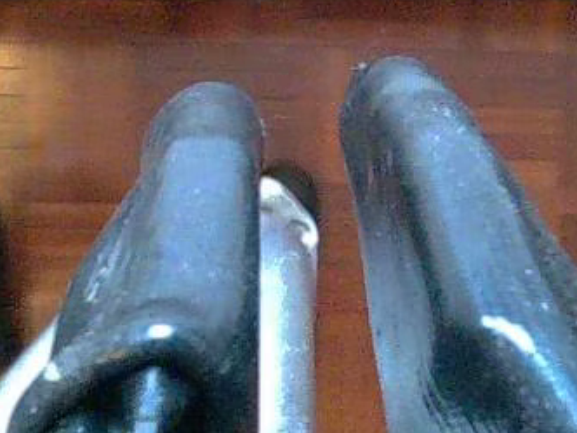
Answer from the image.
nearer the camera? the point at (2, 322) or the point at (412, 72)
The point at (412, 72), I think.
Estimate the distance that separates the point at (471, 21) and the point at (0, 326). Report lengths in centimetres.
I'd say 54.2 cm.
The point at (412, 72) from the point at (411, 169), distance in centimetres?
They're about 2.1 cm apart.
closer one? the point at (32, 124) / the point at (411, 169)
the point at (411, 169)
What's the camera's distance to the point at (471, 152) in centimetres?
I'd say 6.9 cm.
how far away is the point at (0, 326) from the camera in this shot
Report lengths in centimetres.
That's 65.4 cm.
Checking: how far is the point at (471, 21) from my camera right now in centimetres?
Roughly 68.2 cm from the viewpoint.
